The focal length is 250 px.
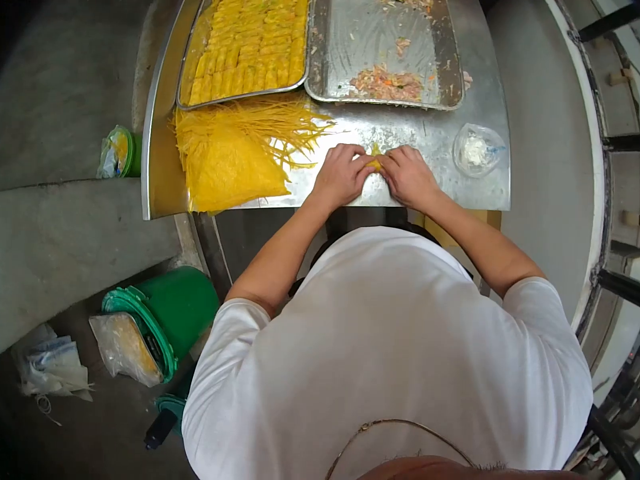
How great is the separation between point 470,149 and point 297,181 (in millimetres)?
413

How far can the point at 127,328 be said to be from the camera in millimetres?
618

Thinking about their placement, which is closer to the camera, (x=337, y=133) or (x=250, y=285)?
(x=250, y=285)

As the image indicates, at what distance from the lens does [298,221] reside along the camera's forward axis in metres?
0.450

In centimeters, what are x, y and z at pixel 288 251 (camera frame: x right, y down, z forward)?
(-5.3, 1.9, 41.5)

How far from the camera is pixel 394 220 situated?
1245mm

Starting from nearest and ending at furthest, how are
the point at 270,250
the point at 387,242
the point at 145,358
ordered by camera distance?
the point at 387,242
the point at 270,250
the point at 145,358

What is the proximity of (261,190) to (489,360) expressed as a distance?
1.735 ft

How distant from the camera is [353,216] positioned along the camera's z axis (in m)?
1.384

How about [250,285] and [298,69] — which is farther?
[298,69]

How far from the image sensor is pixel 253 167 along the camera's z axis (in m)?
0.534

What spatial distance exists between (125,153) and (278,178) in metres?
0.973

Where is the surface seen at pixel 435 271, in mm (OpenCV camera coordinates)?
(151, 43, 298)

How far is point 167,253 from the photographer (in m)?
1.123

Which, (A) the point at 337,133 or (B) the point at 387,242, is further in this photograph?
(A) the point at 337,133

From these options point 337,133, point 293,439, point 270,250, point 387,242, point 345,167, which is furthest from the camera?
point 337,133

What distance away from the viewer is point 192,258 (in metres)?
1.228

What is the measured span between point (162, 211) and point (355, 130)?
1.541 ft

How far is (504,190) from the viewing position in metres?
0.485

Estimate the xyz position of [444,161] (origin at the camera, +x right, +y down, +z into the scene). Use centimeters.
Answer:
(28.2, -18.0, 49.2)

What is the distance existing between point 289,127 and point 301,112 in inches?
1.75

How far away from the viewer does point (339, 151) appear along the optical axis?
18.59 inches

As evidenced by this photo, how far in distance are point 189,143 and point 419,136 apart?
54.8 cm
